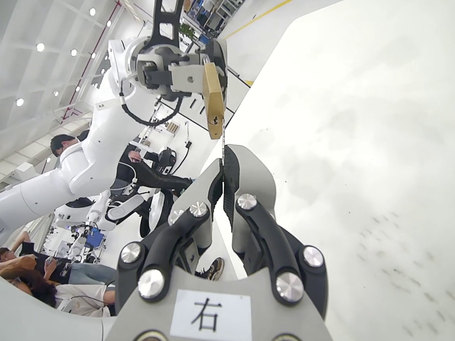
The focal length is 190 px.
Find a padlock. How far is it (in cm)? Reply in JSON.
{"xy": [212, 93], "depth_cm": 12.8}
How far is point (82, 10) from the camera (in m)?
4.41
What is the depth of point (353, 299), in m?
0.18
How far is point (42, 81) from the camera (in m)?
4.50
